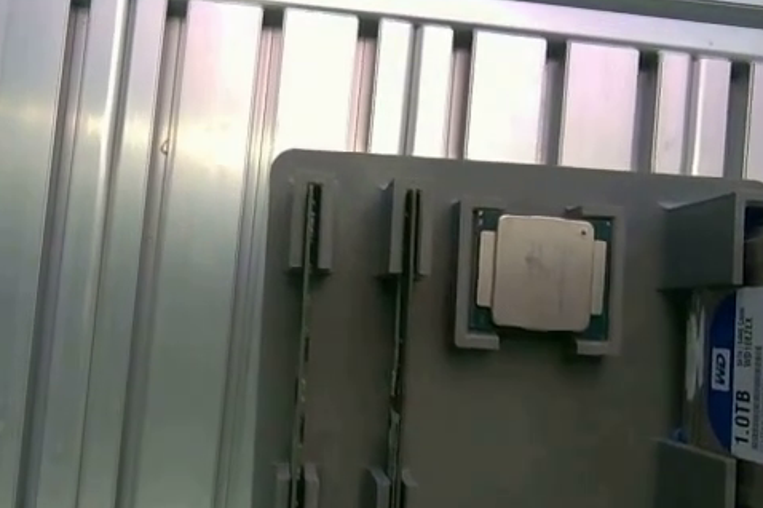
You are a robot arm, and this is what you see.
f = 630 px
**How wide must the gripper open to fit around the square silver processor?**
1.9 inches

**please estimate depth for the square silver processor**
9.3 inches

